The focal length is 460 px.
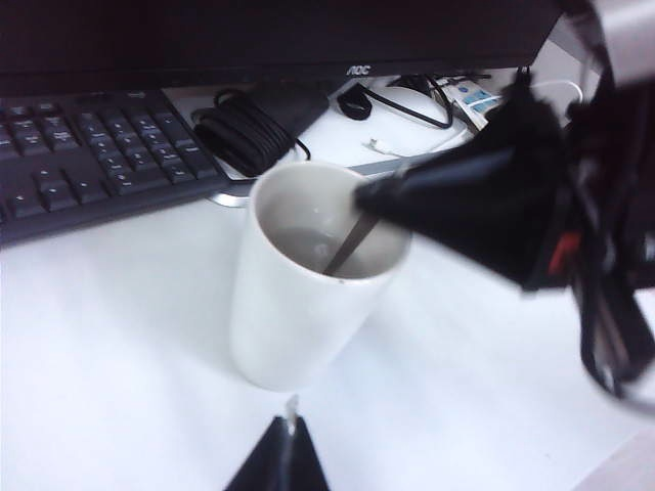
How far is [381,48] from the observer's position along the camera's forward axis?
1.329ft

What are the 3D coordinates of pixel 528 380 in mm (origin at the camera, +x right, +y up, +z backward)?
(146, -101, -355)

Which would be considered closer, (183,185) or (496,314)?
(183,185)

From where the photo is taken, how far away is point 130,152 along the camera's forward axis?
1.146ft

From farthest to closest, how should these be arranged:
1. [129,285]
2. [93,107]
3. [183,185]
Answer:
[93,107] → [183,185] → [129,285]

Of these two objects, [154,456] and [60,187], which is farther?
[60,187]

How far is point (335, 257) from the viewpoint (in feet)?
0.81

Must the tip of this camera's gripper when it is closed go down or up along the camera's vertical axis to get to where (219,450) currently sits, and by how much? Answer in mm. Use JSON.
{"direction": "down", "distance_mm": 74}

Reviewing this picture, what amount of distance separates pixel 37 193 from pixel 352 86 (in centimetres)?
33.4

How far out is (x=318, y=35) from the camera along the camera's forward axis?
0.36m

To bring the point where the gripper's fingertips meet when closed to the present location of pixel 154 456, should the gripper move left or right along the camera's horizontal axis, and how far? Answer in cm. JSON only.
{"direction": "left", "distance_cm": 8.6}

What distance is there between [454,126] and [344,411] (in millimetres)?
414

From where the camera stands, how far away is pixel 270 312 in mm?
219

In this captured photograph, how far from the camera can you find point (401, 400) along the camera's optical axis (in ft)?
1.02

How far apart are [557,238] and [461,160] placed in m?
0.05

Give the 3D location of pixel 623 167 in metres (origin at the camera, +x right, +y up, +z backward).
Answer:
(0.102, 0.028, -0.166)

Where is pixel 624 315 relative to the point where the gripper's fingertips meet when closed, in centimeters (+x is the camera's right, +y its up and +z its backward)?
(10.7, 1.5, -6.3)

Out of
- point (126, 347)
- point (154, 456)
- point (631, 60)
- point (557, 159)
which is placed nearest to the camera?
point (631, 60)

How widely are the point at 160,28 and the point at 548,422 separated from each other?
37.3 centimetres

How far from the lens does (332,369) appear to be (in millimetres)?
309

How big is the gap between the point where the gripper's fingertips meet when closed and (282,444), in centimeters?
0.6

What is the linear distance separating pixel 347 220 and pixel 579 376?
256 millimetres

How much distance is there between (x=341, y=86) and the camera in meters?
0.50

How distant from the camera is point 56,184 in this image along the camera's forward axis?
0.31 m

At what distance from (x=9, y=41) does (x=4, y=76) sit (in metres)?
0.02

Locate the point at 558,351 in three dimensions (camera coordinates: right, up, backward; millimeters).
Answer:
(183, -86, -384)

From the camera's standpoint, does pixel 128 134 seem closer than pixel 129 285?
No
